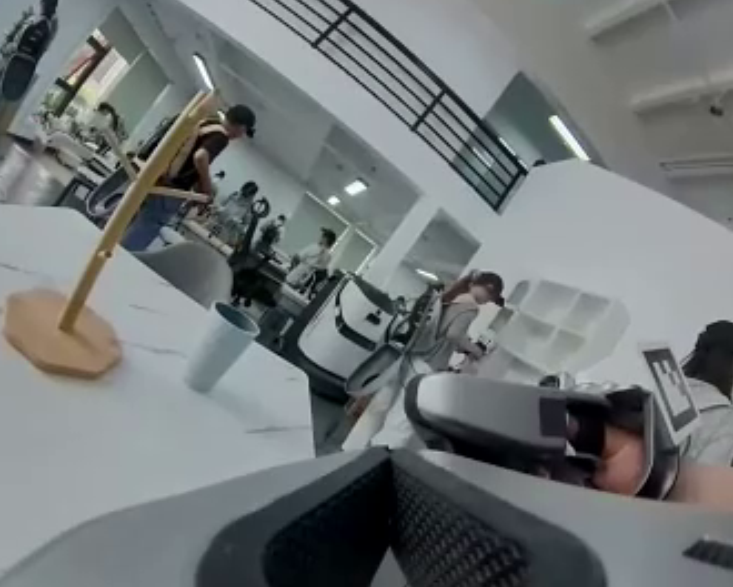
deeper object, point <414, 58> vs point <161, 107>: Point <161, 107>.
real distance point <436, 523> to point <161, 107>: 6.50m.
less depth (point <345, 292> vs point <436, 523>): Point <436, 523>.
